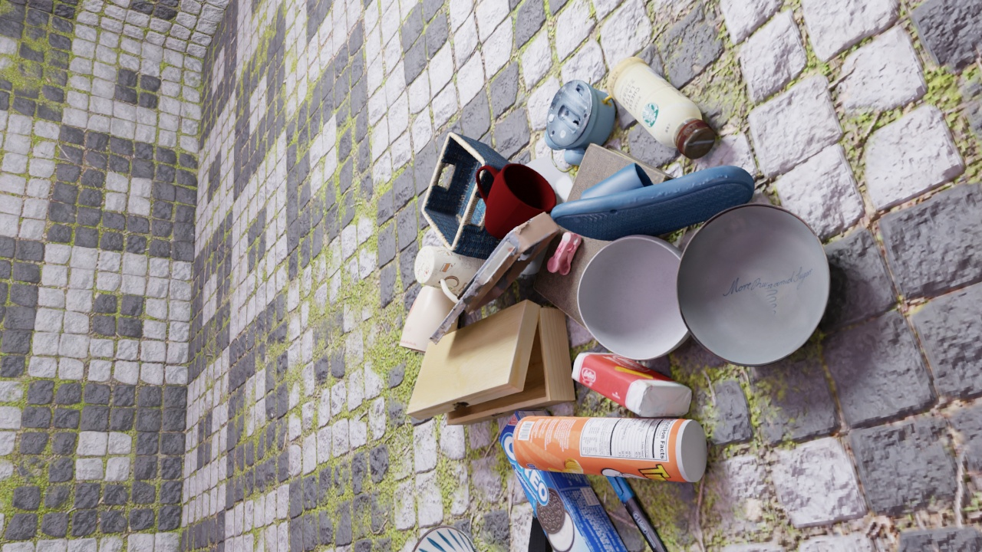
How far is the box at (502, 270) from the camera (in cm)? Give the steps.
Endpoints: (550, 215), (431, 340)
Real size ≈ 23.1 cm
Size in pixels = sqrt((550 - 431)^2 + (340 - 215)^2) = 173 px
Focal length ≈ 700 px
Depth = focal length * real size / size in pixels = 700 * 23.1 / 173 = 93.5 cm
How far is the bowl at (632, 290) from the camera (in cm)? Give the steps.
Endpoints: (638, 235), (638, 360)
Real size ≈ 13.8 cm
Size in pixels = 360 - 235 = 125 px
Depth = focal length * real size / size in pixels = 700 * 13.8 / 125 = 77.3 cm
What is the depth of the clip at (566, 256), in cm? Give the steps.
Endpoints: (572, 232), (555, 273)
Real size ≈ 5.5 cm
Size in pixels = sqrt((572 - 555)^2 + (273 - 232)^2) = 44 px
Depth = focal length * real size / size in pixels = 700 * 5.5 / 44 = 87.5 cm
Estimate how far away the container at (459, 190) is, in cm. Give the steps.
Endpoints: (488, 145), (452, 251)
Real size ≈ 17.2 cm
Size in pixels = sqrt((488 - 452)^2 + (251 - 145)^2) = 112 px
Depth = focal length * real size / size in pixels = 700 * 17.2 / 112 = 107.5 cm
